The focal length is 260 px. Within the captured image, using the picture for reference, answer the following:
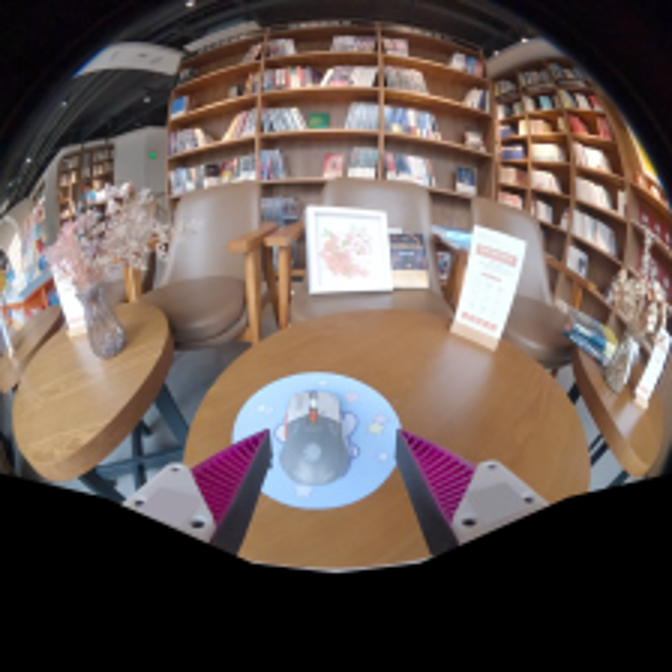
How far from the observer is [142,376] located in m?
0.340

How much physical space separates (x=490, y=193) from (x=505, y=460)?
1.998 m

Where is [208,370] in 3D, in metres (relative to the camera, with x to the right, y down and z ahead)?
(-0.624, 0.174, 1.169)

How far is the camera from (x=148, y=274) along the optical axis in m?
1.034

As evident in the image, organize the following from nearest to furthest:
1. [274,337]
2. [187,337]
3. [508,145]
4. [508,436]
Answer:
1. [508,436]
2. [274,337]
3. [187,337]
4. [508,145]

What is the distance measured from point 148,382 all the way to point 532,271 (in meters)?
1.412

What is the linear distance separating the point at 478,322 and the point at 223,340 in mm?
696

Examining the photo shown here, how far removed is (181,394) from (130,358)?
2.438ft

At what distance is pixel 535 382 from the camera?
1.192 ft

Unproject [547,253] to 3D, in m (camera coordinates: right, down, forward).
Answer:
(2.396, -0.923, 2.120)

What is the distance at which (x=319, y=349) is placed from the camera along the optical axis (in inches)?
17.13

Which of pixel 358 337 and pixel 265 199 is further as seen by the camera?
pixel 265 199

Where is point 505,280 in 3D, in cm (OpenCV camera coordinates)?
(30.3, -9.8, 39.3)

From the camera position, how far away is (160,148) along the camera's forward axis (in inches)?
136.66

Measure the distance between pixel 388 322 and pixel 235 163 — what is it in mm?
1859

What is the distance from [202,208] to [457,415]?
117.7 cm

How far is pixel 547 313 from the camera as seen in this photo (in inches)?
32.92

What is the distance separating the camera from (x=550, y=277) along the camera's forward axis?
205.8 centimetres

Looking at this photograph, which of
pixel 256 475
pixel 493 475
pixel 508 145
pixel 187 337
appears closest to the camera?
pixel 493 475

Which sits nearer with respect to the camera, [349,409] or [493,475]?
[493,475]

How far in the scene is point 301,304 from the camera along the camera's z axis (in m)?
0.771

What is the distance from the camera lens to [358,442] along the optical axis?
0.928 ft

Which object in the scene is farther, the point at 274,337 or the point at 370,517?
the point at 274,337
